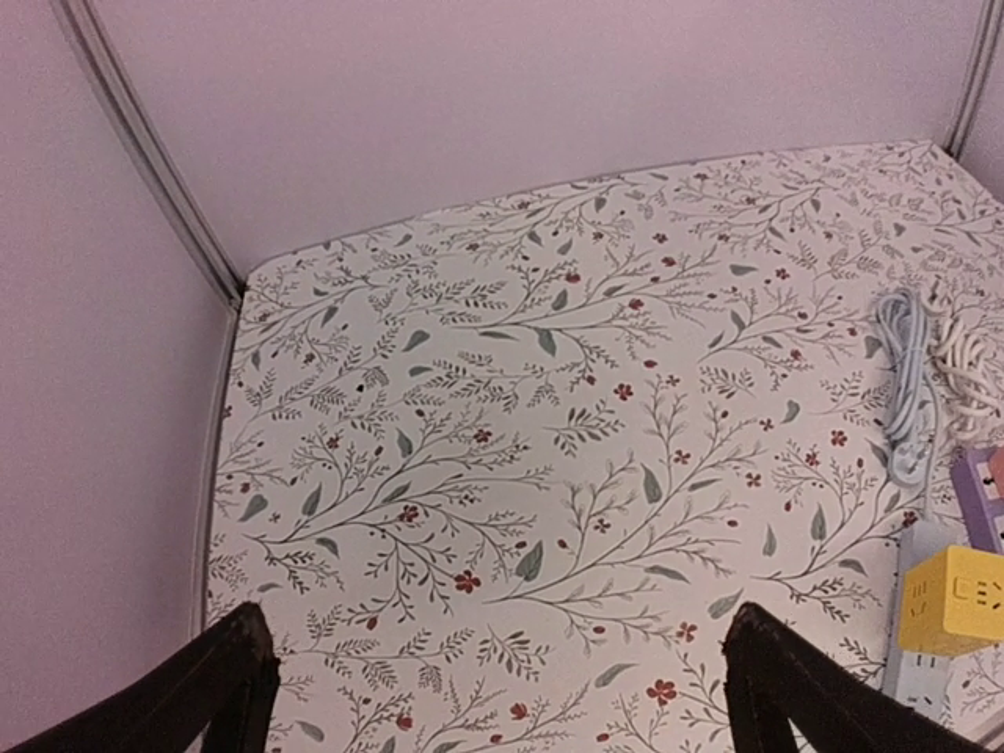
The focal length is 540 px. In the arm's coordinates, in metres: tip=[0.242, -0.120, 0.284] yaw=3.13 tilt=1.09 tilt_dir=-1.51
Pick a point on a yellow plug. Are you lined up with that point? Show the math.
Yellow plug: at (932, 587)
Spot straight below the gripper: (554, 696)
Offset right in the image ≈ 0.253 m
Offset up in the image ≈ 0.024 m
Image right, in the arm's axes = (cos(yaw), sin(yaw)) = (cos(3.13), sin(3.13)) = (-1.000, 0.012)
Image up, in the arm's axes = (-sin(yaw), cos(yaw)) = (-0.012, -1.000)
Move = offset right * image right + offset up * image up = 0.253 * (-1.000, 0.012) + 0.024 * (-0.012, -1.000) = (-0.253, -0.021) m
New position = tip + move = (0.242, -0.120) + (-0.253, -0.021) = (-0.011, -0.141) m
Length of the move = sqrt((-0.253)^2 + (-0.021)^2) = 0.254 m
Lined up (within 0.02 m)? 0.254 >= 0.02, so no
